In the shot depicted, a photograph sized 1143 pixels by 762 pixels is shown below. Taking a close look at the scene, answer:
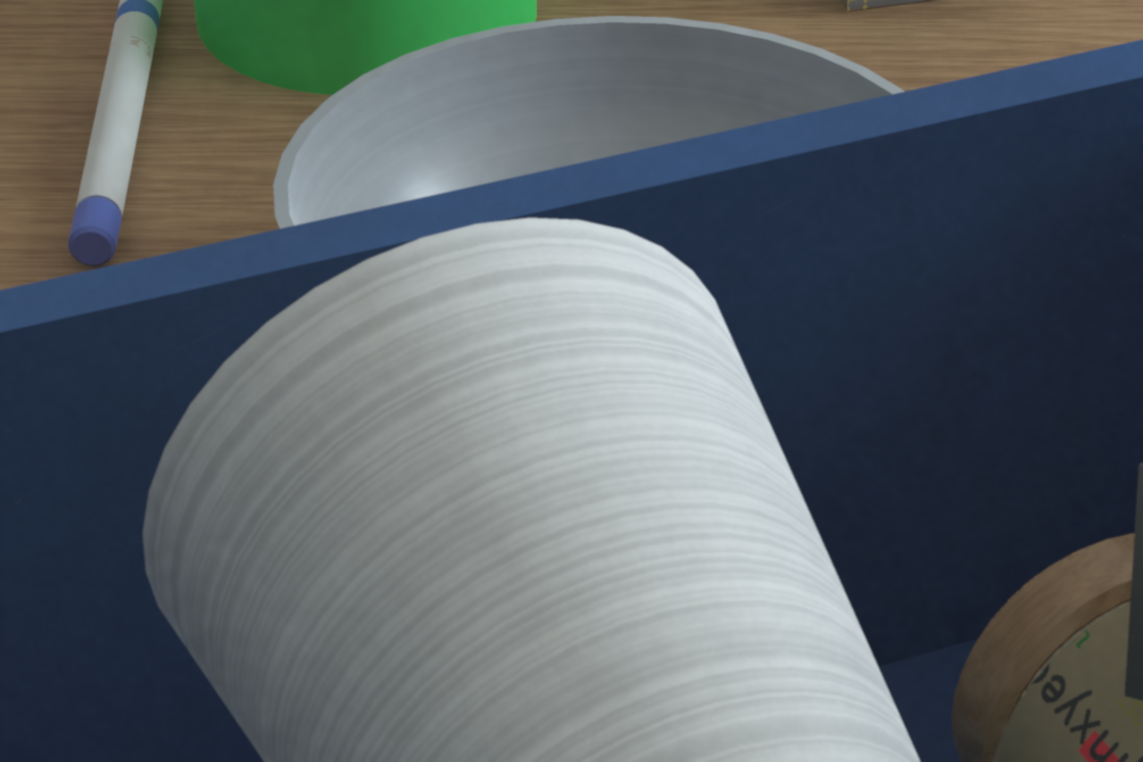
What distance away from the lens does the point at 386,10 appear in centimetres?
78.9

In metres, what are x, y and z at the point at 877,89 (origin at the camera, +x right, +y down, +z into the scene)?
(0.066, -0.063, 0.705)

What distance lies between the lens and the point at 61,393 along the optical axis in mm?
508

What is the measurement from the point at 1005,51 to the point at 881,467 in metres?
0.258

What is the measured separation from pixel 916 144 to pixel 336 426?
160 millimetres

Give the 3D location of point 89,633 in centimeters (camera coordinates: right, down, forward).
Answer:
(-7.9, 4.2, 53.5)

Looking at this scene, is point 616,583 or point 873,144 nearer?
point 616,583

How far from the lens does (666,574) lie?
40.5 cm

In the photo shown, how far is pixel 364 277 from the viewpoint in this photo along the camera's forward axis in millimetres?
434

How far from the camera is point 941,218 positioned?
1.836 ft

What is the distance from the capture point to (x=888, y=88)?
2.307 feet

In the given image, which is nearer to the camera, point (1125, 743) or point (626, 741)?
point (626, 741)

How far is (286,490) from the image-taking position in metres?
0.425

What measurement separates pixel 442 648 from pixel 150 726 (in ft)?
0.520

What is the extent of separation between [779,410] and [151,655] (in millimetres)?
117

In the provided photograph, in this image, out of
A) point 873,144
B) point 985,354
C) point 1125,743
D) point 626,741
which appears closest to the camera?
point 626,741

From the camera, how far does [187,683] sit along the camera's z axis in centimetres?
54.9

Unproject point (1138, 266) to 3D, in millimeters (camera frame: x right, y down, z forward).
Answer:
(102, -21, 584)

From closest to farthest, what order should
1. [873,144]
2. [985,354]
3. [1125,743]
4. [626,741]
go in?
[626,741] → [1125,743] → [873,144] → [985,354]

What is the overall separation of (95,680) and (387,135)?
0.206m

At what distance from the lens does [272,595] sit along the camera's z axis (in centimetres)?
42.4

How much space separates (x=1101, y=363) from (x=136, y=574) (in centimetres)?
18.3

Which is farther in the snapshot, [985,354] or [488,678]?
[985,354]
